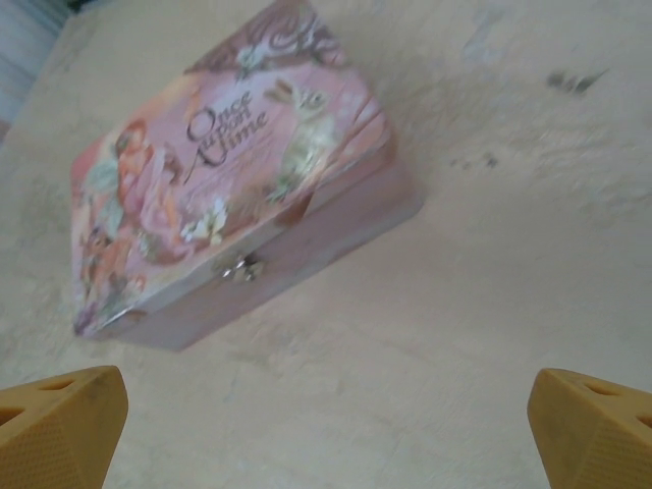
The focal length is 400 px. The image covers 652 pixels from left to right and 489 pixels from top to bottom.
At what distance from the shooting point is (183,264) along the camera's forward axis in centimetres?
24.5

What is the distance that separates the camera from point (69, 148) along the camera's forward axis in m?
0.54

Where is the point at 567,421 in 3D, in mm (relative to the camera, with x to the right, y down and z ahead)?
(49, 36, 80)

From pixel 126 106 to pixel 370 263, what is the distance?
16.33 inches

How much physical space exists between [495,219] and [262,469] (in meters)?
0.22

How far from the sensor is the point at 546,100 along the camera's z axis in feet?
0.89

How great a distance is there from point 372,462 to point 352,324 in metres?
0.08

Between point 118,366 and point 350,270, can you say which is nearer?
point 350,270

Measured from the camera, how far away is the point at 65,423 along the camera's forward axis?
2.97 inches

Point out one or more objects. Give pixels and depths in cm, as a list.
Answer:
- small metal clasp (240, 267): 25.1 cm

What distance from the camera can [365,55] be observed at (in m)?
0.36

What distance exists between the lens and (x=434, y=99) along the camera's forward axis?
313mm

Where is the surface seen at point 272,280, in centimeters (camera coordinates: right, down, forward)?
(-3.6, 2.7, 28.5)

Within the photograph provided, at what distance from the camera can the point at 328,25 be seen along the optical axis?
1.313ft

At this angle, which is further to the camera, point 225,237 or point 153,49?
point 153,49

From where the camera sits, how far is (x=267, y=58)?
282 mm

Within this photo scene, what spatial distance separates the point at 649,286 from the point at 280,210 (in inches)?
7.92
